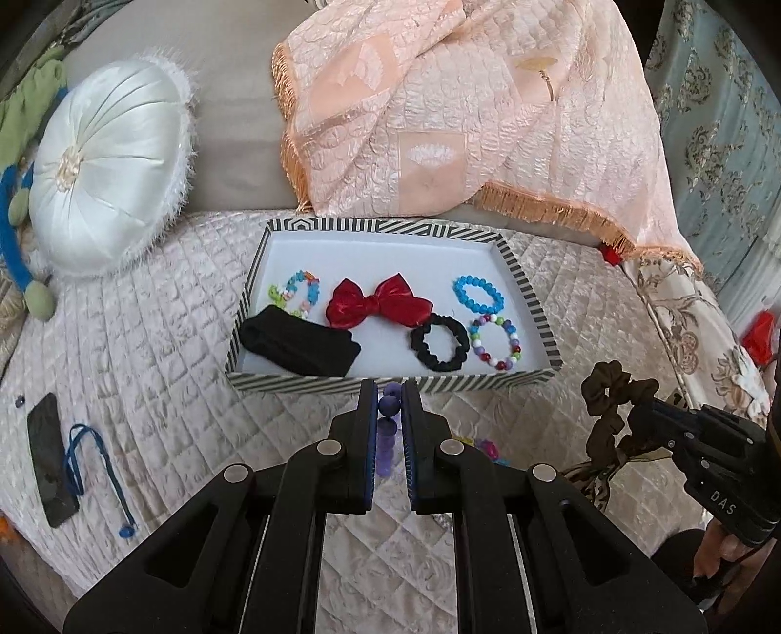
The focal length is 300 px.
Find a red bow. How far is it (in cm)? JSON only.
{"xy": [394, 300], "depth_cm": 31.5}
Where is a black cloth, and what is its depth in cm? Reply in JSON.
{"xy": [307, 348], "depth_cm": 26.4}
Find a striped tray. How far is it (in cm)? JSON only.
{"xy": [318, 251], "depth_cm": 38.4}
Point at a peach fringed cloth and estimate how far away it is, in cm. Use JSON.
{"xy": [413, 106], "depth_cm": 35.7}
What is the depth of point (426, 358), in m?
0.30
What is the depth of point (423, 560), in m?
0.18
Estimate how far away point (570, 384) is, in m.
0.31
